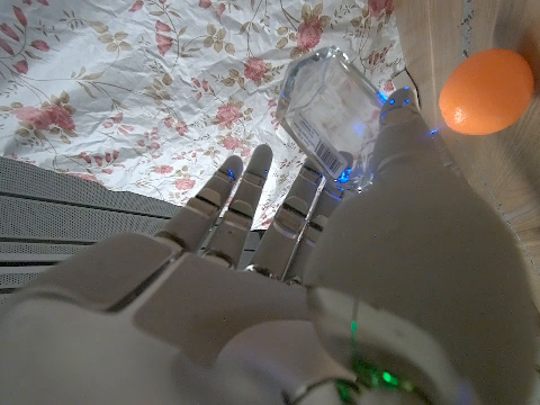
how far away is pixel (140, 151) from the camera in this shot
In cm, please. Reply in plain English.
I'd say 64.7 centimeters.
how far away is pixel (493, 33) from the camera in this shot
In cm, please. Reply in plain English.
I'd say 25.3 centimeters.
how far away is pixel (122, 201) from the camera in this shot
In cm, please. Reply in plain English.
I'd say 145.2 centimeters.
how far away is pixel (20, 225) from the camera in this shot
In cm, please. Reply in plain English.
I'd say 116.3 centimeters.
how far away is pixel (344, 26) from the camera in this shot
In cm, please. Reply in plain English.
I'd say 52.9 centimeters.
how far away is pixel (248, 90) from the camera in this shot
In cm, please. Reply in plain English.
I'd say 58.0 centimeters.
